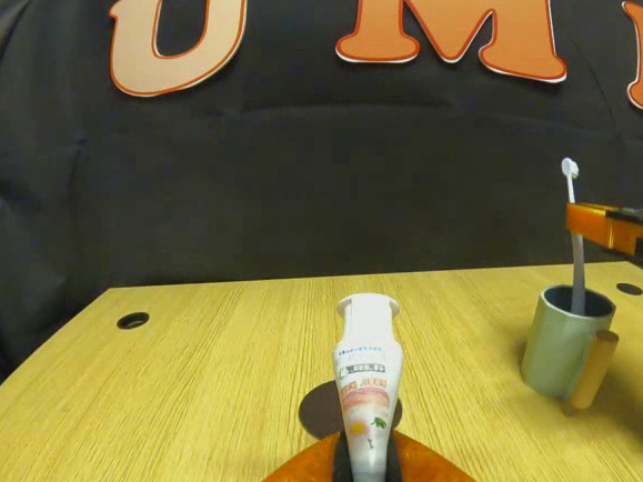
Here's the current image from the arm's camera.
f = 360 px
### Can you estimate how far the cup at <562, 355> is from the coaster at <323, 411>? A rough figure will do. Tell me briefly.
24cm or so.

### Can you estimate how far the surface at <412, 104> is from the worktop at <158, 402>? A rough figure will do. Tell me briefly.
57cm or so.

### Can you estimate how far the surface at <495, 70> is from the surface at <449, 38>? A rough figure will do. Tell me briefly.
10cm or so.

